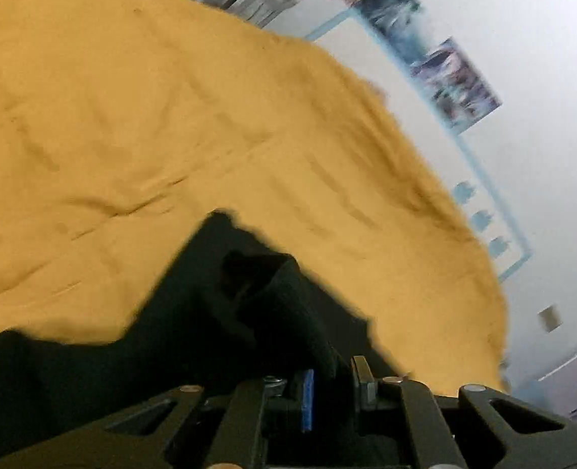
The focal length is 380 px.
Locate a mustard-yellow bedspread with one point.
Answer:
[132,104]

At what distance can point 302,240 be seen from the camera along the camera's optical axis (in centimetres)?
52.7

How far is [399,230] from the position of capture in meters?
1.225

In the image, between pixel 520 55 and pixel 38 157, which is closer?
pixel 38 157

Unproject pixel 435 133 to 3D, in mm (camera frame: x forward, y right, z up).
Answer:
(1713, 705, 507)

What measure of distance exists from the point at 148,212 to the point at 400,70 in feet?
5.681

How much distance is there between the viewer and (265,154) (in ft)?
2.074

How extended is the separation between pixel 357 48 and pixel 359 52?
25 mm

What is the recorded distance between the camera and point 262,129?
2.279ft

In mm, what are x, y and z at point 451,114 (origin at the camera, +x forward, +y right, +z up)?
(1681, 781, 609)

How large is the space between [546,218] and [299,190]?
1683 millimetres

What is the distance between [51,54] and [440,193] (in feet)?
4.888

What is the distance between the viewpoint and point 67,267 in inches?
6.96

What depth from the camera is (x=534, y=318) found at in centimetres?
183.3

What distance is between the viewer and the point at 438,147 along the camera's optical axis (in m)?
1.724

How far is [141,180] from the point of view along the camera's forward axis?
27.7 centimetres

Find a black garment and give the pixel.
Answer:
[193,305]

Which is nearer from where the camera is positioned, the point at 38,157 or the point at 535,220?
the point at 38,157
